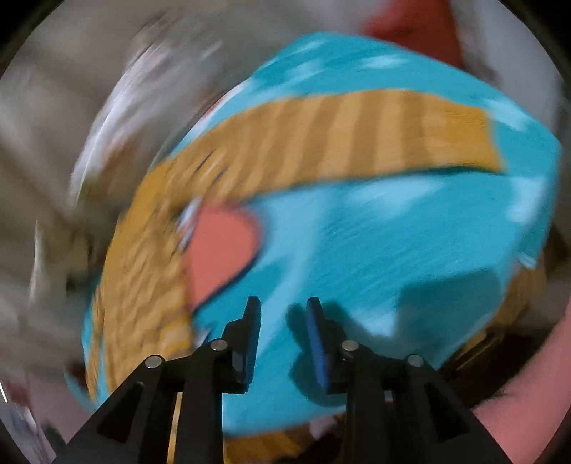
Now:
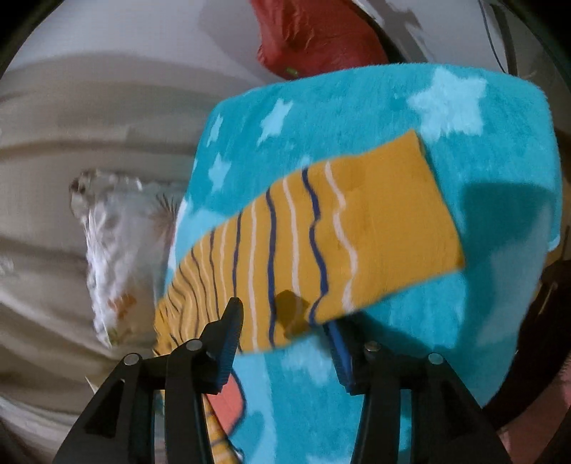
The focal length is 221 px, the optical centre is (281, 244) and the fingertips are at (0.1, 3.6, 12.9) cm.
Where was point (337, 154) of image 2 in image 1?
[433, 93]
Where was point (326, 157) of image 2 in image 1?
[421, 93]
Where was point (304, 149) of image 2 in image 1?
[404, 84]
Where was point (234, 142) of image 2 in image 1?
[331, 60]
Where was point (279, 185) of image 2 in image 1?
[377, 92]
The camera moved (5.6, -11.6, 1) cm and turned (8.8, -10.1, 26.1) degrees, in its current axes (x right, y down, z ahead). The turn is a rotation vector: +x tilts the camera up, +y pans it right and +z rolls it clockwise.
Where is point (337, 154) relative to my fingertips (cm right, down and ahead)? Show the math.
In image 1: (433, 93)
Lens distortion: too large to triangulate
Estimated depth ≈ 13.4 cm
Right of the camera ≈ 3.7 cm
Down from the camera ≈ -6.0 cm
Offset = (right, down, depth) − fingertips = (3.7, -6.0, 13.4) − (0.1, 3.6, 12.9) = (3.6, -9.6, 0.5) cm
Between the fingers? no
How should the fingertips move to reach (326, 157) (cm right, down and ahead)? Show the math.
In image 1: (421, 93)
Lens distortion: too large to triangulate
Estimated depth ≈ 14.0 cm
Right of the camera ≈ 3.0 cm
Down from the camera ≈ -6.0 cm
Offset = (right, down, depth) − fingertips = (3.0, -6.0, 14.0) − (0.1, 3.6, 12.9) = (2.9, -9.6, 1.1) cm
Between the fingers? no
